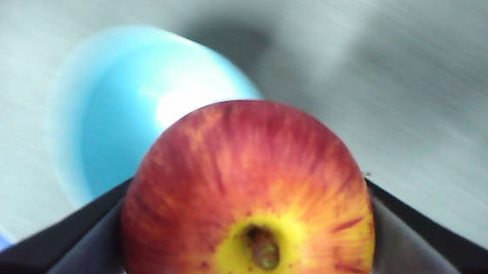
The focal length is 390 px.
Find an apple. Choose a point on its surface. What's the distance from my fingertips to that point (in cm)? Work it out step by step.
Where the fingertips would meet: pixel (250, 186), depth ≈ 13.4 cm
Apple: pixel (248, 197), depth ≈ 9.0 cm
Ahead = object depth − fingertip depth = 9.0 − 13.4 = -4.4 cm
Right of the fingertips ≈ 0.0 cm
Down from the fingertips ≈ -0.6 cm
Straight-line distance = √(ahead² + right² + down²) = √((-4.4)² + 0.0² + (-0.6)²) = 4.4 cm
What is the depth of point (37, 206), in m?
0.303
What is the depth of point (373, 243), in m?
0.105
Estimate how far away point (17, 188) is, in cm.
30.7
